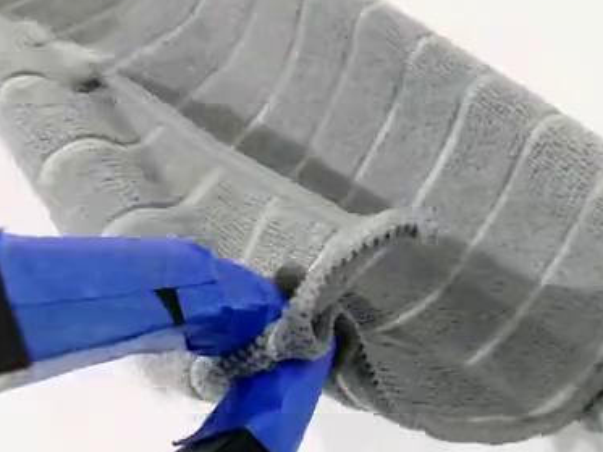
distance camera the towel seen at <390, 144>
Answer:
213 millimeters
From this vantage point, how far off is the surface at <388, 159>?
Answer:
212 millimeters
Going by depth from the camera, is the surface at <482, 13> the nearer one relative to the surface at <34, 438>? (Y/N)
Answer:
Y
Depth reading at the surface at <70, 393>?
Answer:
394 millimeters
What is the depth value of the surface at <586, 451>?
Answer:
200 millimeters
